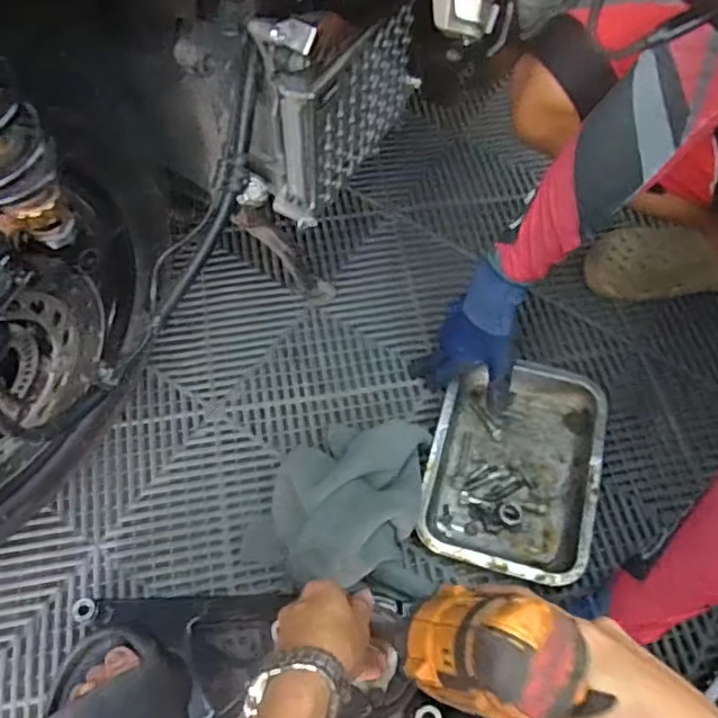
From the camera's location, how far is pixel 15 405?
19.38 inches

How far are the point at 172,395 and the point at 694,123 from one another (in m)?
0.616

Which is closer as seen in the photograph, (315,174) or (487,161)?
(315,174)

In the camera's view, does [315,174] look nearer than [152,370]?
Yes

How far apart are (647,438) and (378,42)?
0.565m

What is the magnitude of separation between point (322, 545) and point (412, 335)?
32.1 cm

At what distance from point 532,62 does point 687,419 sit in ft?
1.578

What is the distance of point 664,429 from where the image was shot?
82.9 centimetres

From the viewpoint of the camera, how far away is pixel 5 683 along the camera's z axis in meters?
0.657

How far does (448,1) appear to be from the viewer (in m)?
0.490

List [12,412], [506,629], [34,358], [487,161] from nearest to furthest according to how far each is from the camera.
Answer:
1. [506,629]
2. [12,412]
3. [34,358]
4. [487,161]

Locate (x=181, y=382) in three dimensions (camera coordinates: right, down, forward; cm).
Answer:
(-21.8, 2.8, 81.3)

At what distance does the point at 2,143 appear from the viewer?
0.349 m

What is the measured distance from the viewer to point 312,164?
1.859 ft

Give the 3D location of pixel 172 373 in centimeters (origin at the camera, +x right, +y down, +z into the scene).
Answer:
(-23.1, 1.7, 82.2)

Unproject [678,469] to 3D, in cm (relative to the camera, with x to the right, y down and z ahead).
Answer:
(38.7, 13.5, 80.3)

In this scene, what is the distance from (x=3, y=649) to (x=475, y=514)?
51.3cm

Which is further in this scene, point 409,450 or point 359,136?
point 409,450

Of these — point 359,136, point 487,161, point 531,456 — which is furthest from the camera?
point 487,161

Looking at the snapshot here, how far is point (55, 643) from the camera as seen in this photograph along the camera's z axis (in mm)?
678

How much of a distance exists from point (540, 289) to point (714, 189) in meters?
0.275

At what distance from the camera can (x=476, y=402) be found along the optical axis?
819 millimetres

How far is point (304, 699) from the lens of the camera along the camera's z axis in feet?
1.279
